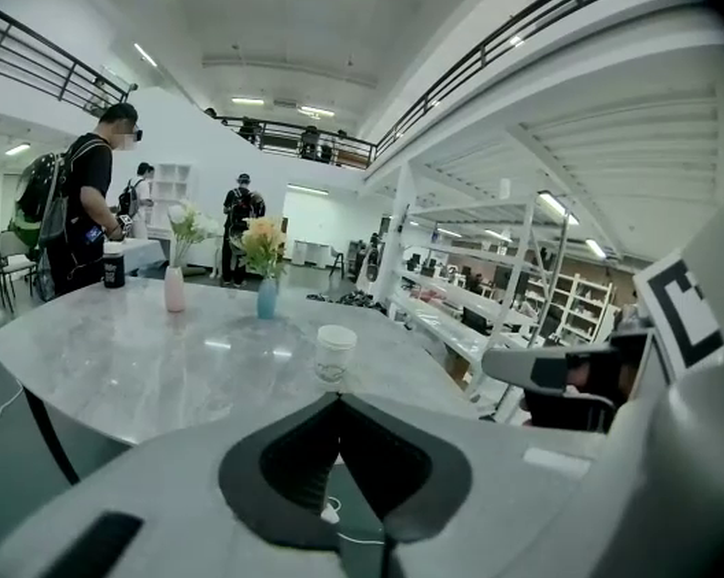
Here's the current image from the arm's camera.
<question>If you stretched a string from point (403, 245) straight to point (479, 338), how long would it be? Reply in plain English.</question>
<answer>approx 170 centimeters</answer>
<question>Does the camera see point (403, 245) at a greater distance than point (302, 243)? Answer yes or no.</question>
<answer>No.</answer>
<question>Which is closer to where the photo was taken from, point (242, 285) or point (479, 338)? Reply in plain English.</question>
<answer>Point (479, 338).</answer>
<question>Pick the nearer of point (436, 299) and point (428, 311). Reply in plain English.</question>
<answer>The closer one is point (428, 311).</answer>
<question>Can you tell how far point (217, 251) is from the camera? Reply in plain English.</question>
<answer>Somewhere near 291 centimeters.</answer>
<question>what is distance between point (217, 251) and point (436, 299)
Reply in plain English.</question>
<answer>Roughly 376 centimeters in a straight line.</answer>
